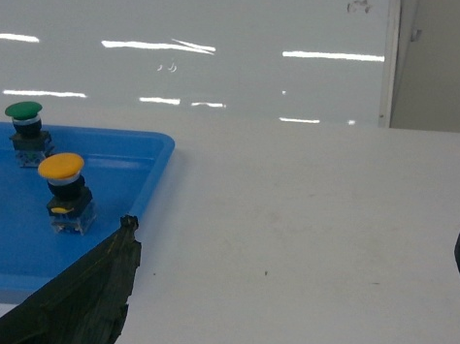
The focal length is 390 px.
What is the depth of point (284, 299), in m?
0.340
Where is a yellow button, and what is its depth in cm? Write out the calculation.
Location: (63, 165)
Edge pixels: (39, 166), (82, 166)
Size in pixels = 82 - 39 = 43 px
Actual size: about 3.8 cm
Distance = focal length * actual size / size in pixels = 390 * 3.8 / 43 = 34.5 cm
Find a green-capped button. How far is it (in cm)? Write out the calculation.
Location: (24, 109)
Edge pixels: (5, 110), (39, 110)
Size in pixels = 39 - 5 = 34 px
Actual size: about 3.8 cm
Distance = focal length * actual size / size in pixels = 390 * 3.8 / 34 = 43.6 cm
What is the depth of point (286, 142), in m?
0.580
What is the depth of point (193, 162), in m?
0.514
